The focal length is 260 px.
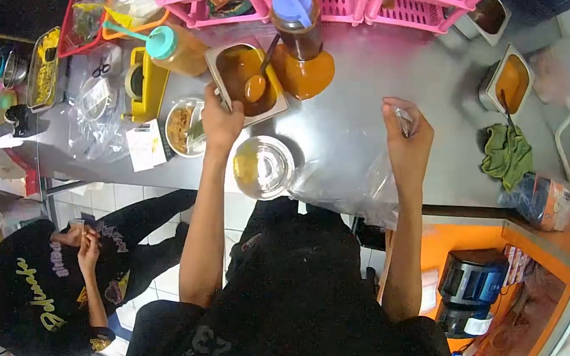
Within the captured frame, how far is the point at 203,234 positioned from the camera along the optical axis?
1.197 feet

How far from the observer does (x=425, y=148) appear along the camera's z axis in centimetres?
31.9

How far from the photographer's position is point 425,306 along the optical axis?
0.585 m

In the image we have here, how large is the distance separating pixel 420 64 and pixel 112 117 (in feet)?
2.729

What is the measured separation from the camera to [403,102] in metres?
0.339

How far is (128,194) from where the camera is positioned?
1.608m

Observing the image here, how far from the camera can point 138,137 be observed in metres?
0.554

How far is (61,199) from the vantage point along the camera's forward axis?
173.7cm

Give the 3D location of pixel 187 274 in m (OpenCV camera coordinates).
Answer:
(-0.142, 0.142, 0.349)

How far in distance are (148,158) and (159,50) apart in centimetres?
28.8

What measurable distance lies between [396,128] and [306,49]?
0.280m

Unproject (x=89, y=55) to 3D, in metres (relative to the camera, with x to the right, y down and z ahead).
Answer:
(-0.553, -0.362, 0.535)

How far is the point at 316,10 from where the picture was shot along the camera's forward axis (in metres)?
0.350

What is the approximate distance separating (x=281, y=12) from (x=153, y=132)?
0.401 meters

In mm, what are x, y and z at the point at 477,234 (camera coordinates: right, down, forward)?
(501, 141, 532)

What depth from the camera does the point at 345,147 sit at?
34.90 inches

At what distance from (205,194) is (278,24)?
0.954 ft
